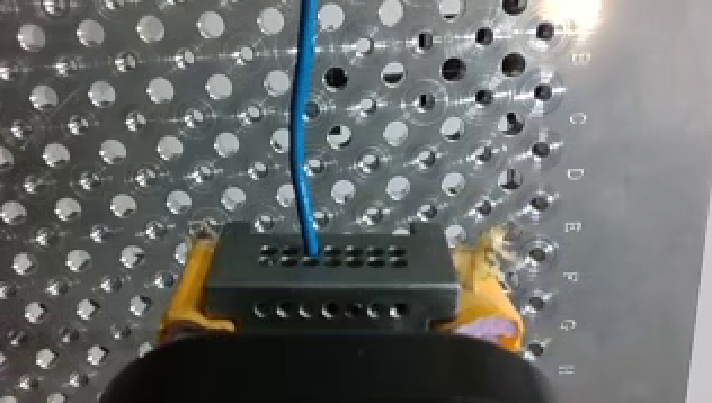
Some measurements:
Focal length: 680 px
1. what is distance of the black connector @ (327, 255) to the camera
12.9 centimetres
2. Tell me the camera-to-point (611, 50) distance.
23.6 centimetres
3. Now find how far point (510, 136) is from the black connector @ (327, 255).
13.4 centimetres
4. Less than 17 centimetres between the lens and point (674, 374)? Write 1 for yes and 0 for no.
0
